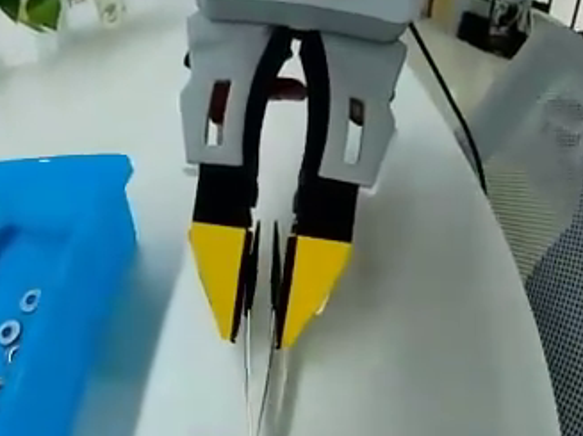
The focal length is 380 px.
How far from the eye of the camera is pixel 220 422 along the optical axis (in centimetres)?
13.0

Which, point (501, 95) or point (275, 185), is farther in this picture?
point (501, 95)

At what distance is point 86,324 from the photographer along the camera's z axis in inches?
5.41

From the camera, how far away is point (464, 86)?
302.4 cm

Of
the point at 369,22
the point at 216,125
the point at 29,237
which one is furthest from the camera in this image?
the point at 29,237

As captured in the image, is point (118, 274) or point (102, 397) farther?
point (118, 274)

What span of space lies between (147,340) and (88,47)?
59.3 centimetres

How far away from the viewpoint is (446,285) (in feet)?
0.645

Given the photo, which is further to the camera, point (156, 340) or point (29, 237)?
point (29, 237)

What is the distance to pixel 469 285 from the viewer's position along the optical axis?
0.199m

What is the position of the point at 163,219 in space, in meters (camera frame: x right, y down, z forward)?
(-0.076, 0.000, 0.216)

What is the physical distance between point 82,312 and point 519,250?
304 mm

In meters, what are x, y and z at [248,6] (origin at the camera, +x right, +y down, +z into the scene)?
(-0.012, -0.074, 0.116)

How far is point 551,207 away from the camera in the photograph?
0.247 m

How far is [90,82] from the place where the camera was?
15.56 inches

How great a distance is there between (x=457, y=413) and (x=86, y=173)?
0.215 meters

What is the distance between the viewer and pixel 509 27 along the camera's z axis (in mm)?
4180

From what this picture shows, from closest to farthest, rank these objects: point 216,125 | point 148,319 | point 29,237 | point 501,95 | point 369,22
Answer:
point 369,22 < point 216,125 < point 148,319 < point 29,237 < point 501,95

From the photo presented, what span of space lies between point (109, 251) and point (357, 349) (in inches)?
4.88

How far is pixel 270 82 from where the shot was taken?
147 mm

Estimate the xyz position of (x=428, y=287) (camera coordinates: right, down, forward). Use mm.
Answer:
(76, 35, 195)

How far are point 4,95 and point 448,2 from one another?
5.558m

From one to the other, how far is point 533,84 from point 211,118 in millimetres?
300
